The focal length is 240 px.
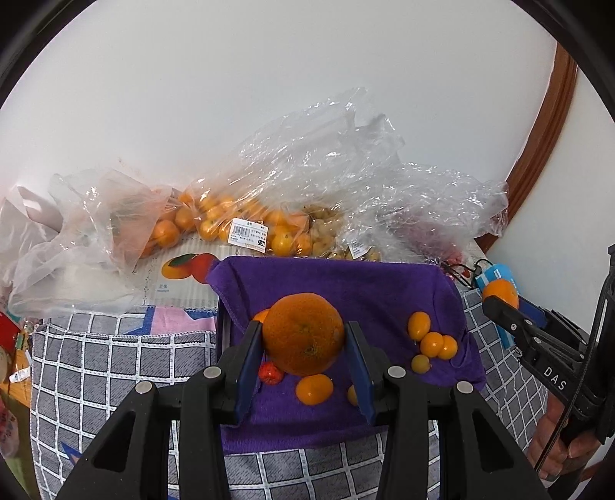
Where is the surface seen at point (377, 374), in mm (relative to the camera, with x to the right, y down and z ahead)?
(27, 38, 75)

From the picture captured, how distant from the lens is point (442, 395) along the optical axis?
0.215 ft

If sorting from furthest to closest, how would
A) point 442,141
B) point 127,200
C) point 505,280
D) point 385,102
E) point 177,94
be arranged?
point 442,141, point 385,102, point 177,94, point 127,200, point 505,280

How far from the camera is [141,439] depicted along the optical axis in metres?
0.04

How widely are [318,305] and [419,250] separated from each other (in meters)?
0.30

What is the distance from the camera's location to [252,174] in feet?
0.91

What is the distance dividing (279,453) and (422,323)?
0.743 feet

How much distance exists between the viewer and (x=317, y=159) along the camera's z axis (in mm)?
295

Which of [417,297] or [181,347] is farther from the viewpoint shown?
[417,297]

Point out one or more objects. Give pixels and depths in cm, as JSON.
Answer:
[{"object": "orange", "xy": [303, 334], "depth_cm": 10.2}, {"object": "small loose fruits", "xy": [433, 342], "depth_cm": 24.9}, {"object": "purple cloth", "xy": [346, 285], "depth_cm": 31.2}]

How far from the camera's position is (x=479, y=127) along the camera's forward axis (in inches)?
12.37

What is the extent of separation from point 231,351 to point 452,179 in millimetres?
285

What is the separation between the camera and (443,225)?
29.0 centimetres

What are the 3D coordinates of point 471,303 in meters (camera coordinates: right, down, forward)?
(0.301, 0.065, 0.342)

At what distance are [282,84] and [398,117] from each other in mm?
191

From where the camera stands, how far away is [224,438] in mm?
147

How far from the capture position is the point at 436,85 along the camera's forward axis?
255 millimetres

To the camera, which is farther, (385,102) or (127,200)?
(385,102)
